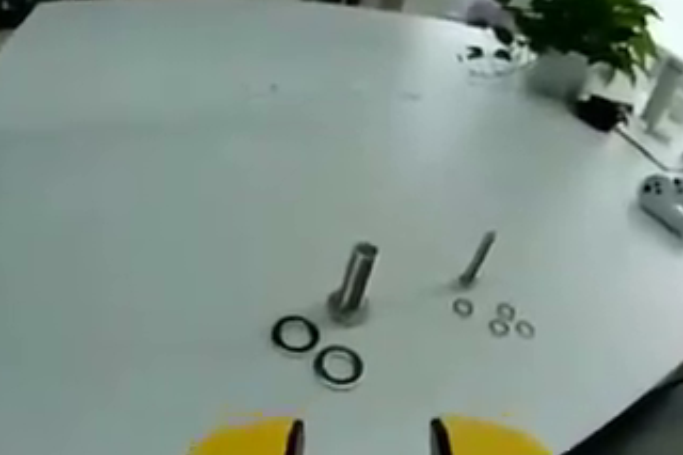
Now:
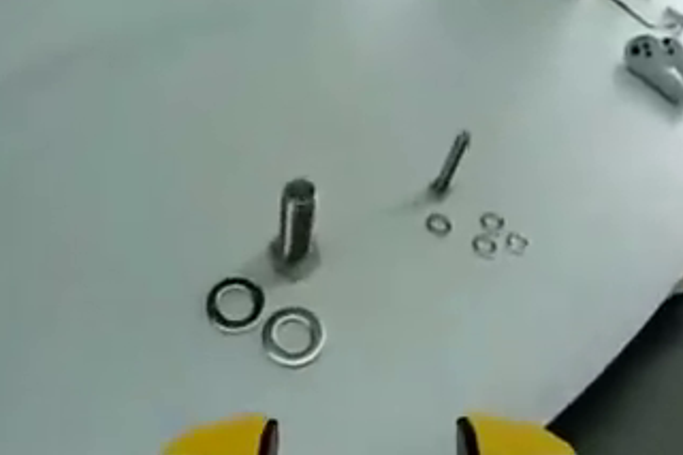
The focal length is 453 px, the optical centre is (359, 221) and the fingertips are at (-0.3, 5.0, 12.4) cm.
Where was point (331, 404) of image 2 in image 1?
[363, 424]
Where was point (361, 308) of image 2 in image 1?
[396, 357]
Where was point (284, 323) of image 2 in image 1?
[333, 356]
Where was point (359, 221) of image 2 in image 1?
[398, 295]
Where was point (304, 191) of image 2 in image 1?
[369, 250]
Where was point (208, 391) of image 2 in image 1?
[261, 397]
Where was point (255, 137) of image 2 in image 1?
[320, 216]
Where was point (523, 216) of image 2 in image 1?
[534, 310]
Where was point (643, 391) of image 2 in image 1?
out of view
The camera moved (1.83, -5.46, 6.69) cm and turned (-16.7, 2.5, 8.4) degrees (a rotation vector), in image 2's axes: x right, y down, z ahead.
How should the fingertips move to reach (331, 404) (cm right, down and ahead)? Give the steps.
Match in image 1: (363, 424)
Lens distortion: significant, but it mostly cancels in the depth
Without the rotation = (363, 424) rotated by (16.7, -2.5, -8.4) degrees = (362, 279)
Parallax in y = 279 - 404 = -125 px
Pixels from centre = 279 - 221 = 58 px
Depth = (focal length × move down - pixels from centre × move ahead) / parallax = (453 × (-5.46) - 58 × 6.69) / (-125) = (-2473.38 - 388.02) / (-125) = -2861.4 / (-125) = 22.9 cm
Right of the camera ≈ -1.5 cm
Down from the camera ≈ 9.9 cm
Offset = (right, down, depth) - fingertips = (-1.5, 9.9, 22.9) - (-0.3, 5.0, 12.4) = (-1.2, 4.9, 10.5) cm
Would the fingertips close on that exact spot? no
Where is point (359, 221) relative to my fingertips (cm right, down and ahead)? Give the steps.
Match in image 1: (398, 295)
Lens distortion: small
Without the rotation = (398, 295) rotated by (16.7, -2.5, -8.4) degrees = (379, 157)
Parallax in y = 157 - 221 = -64 px
Pixels from centre = 157 - 221 = -64 px
Depth = (focal length × move down - pixels from centre × move ahead) / parallax = (453 × (-5.46) - (-64) × 6.69) / (-64) = (-2473.38 - (-428.16)) / (-64) = -2045.22 / (-64) = 32.0 cm
Right of the camera = (x - centre x) × depth / focal length = (359 - 359) × 32.0 / 453 = 0.0 cm
Down from the camera = (y - centre y) × depth / focal length = (221 - 221) × 32.0 / 453 = 0.0 cm
Offset = (right, down, depth) - fingertips = (0.0, 0.0, 32.0) - (-0.3, 5.0, 12.4) = (0.3, -5.0, 19.6) cm
Would the fingertips close on that exact spot? no
